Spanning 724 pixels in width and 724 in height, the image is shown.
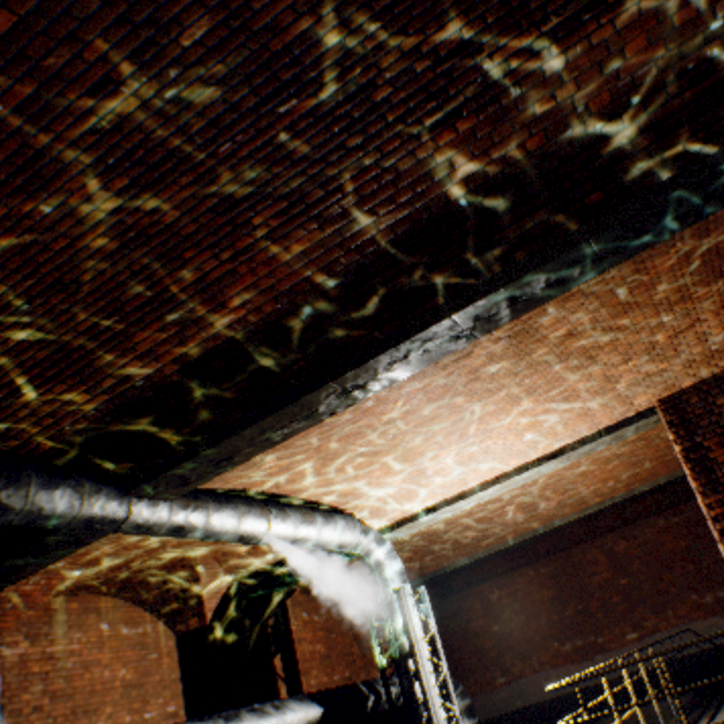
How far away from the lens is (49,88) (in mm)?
3657

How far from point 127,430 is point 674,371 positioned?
665 centimetres

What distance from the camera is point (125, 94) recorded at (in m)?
3.77

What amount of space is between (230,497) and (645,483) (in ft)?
30.3

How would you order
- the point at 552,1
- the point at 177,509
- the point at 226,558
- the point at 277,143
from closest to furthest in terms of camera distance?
the point at 552,1, the point at 277,143, the point at 177,509, the point at 226,558

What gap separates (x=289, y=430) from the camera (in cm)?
652

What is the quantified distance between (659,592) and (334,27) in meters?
17.5

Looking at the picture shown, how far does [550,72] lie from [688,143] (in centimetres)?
124

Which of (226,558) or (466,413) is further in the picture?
(226,558)

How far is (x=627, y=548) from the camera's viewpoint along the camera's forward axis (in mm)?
17440

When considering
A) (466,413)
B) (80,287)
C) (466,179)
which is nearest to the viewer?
(466,179)

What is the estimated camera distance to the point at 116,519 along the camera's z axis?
6926mm

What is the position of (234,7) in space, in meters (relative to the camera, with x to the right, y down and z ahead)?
(-0.57, -1.69, 3.46)

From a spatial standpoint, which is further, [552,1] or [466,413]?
[466,413]

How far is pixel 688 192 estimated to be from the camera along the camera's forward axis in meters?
4.58

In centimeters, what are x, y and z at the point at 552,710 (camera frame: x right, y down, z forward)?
(535, 988, 1698)

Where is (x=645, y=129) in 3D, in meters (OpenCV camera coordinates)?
(1.94, -1.58, 4.32)

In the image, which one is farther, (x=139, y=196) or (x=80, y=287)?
(x=80, y=287)

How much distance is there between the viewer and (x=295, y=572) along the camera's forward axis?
11.7 m

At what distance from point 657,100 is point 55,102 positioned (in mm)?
3498

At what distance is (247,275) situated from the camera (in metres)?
5.07

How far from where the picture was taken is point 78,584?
10.5 metres

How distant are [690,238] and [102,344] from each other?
508cm
